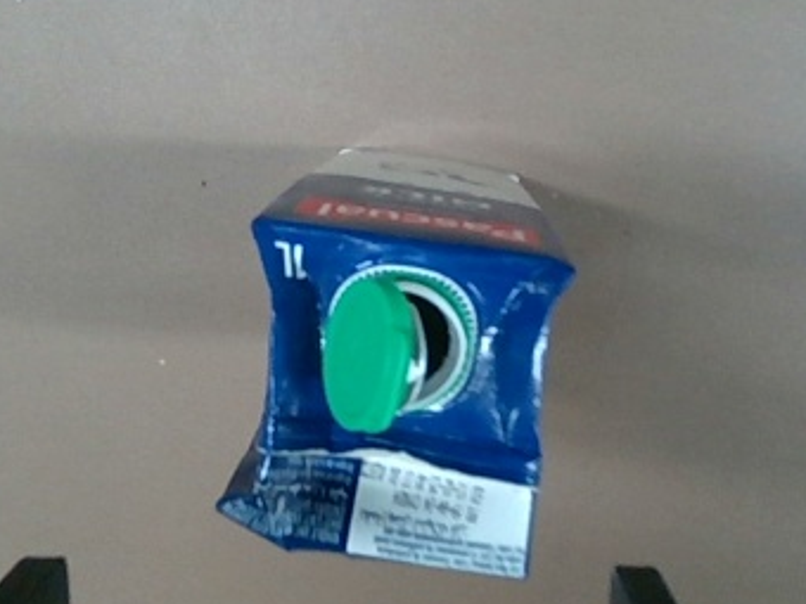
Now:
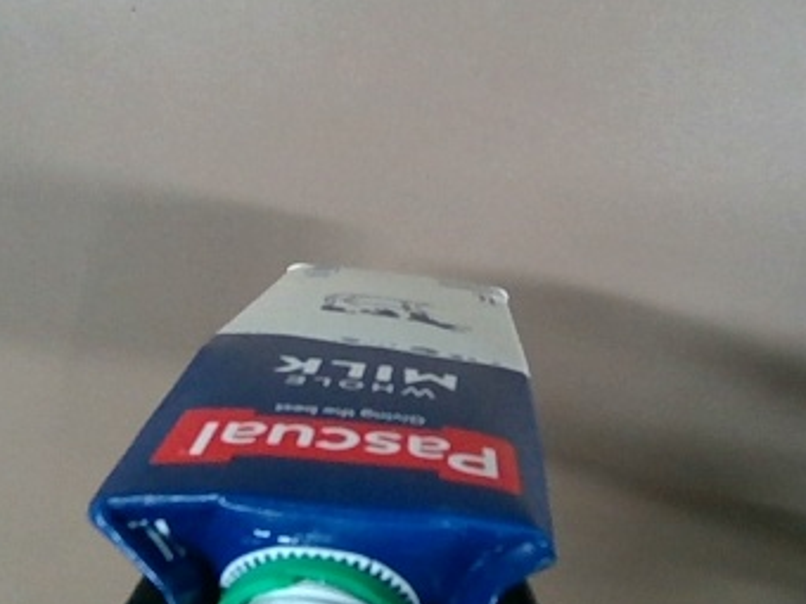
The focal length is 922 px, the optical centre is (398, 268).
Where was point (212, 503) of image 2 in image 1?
moved
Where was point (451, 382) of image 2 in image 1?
moved
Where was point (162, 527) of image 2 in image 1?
moved
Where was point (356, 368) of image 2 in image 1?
moved
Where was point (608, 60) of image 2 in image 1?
out of view
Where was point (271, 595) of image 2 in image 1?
moved
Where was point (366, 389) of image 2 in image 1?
moved
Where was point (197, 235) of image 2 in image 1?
[695, 463]
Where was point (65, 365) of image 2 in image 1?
out of view
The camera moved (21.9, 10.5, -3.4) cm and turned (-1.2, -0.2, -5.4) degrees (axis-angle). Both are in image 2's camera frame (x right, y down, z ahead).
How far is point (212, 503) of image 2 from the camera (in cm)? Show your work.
Match in image 1: it moved, so can't triangulate
Depth ≈ 12.7 cm
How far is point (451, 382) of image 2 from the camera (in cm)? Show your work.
Match in image 1: it moved, so can't triangulate
Depth ≈ 17.6 cm
